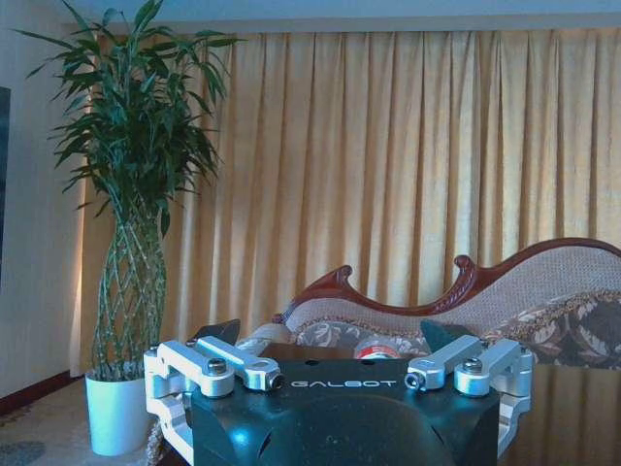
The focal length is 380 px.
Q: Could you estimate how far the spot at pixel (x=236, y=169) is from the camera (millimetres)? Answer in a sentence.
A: The range from the camera to the spot at pixel (x=236, y=169) is 2487 mm.
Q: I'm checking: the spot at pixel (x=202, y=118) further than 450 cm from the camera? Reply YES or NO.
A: NO
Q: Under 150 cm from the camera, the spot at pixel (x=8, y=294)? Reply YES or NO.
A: NO
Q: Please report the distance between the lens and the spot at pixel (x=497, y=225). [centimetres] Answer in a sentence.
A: The spot at pixel (x=497, y=225) is at a depth of 233.5 cm.
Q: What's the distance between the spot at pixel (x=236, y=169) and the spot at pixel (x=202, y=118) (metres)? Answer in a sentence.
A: The distance of the spot at pixel (x=236, y=169) from the spot at pixel (x=202, y=118) is about 0.407 m.
